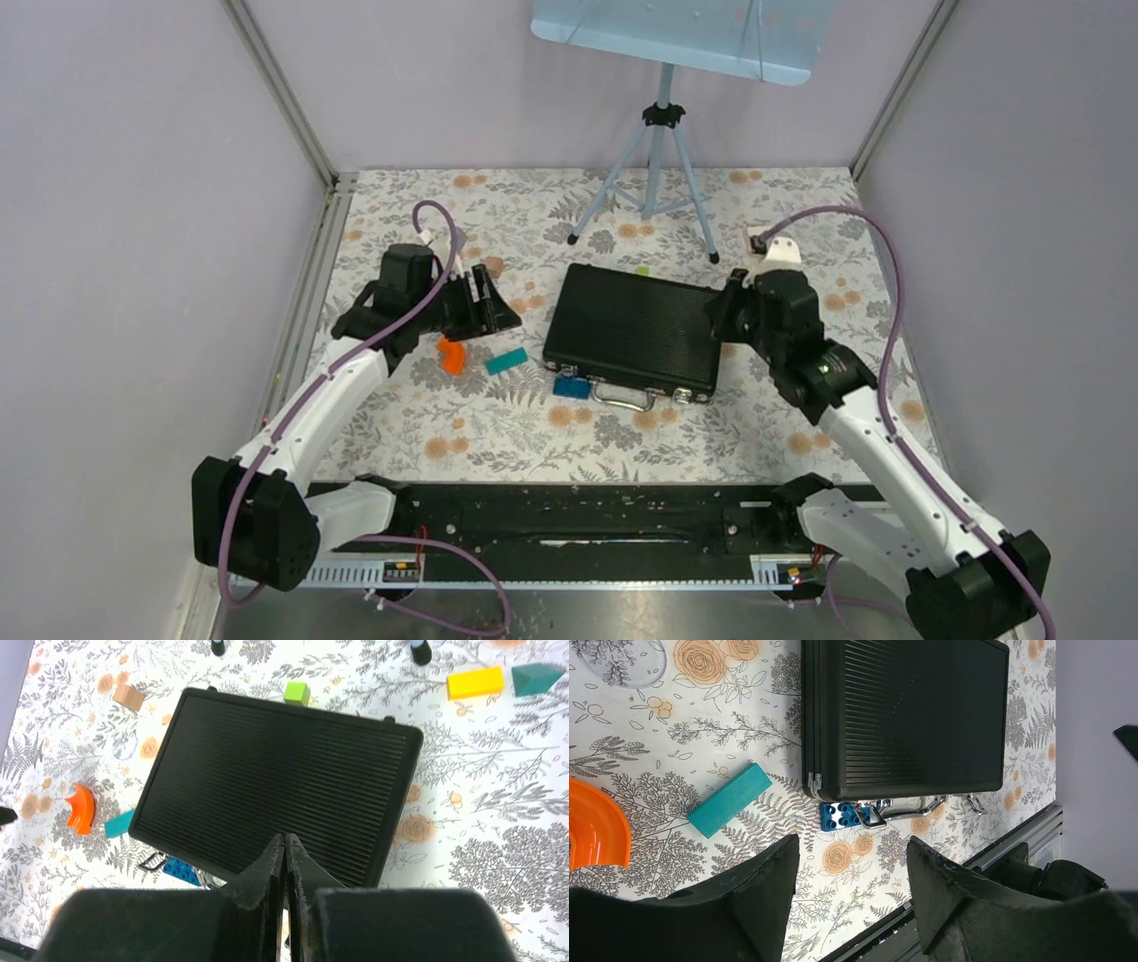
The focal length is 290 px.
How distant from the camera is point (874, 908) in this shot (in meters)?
0.39

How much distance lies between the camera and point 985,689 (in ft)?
1.23

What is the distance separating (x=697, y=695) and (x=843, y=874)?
0.789ft

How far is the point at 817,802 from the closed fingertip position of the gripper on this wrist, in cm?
17.5

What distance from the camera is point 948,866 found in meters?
0.10

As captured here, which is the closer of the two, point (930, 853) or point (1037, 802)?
point (930, 853)

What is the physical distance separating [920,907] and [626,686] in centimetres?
25.5

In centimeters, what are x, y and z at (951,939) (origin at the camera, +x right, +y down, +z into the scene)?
(2.6, 3.6, 7.7)

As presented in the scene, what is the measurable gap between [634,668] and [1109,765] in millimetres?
844

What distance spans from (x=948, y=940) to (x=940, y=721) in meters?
0.29

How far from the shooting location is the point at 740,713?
262 mm

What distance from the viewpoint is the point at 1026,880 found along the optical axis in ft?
1.70

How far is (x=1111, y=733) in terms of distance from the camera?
0.61m

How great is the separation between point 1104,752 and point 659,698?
2.683ft

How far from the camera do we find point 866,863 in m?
0.37

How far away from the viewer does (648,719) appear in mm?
222

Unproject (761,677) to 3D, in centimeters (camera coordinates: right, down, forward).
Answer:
(-8.8, -11.9, 26.9)

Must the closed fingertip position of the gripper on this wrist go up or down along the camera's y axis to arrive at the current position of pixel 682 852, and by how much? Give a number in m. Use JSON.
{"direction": "down", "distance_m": 0.023}

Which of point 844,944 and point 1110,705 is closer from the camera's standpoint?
point 844,944

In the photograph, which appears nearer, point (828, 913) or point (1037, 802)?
point (828, 913)

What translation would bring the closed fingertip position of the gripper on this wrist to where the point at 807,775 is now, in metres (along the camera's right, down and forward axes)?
(-0.044, -0.046, 0.134)

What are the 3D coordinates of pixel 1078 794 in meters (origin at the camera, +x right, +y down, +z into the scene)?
(0.547, -0.023, 0.700)

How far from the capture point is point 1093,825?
696 millimetres

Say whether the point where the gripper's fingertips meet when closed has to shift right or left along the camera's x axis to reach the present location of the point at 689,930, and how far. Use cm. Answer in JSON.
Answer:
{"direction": "left", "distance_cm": 2.8}

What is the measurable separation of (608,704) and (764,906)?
0.22 metres

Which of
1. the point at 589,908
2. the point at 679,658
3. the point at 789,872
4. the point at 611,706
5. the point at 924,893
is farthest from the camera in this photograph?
the point at 679,658

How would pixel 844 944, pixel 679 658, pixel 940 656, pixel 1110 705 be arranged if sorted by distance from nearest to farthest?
pixel 679 658
pixel 940 656
pixel 844 944
pixel 1110 705
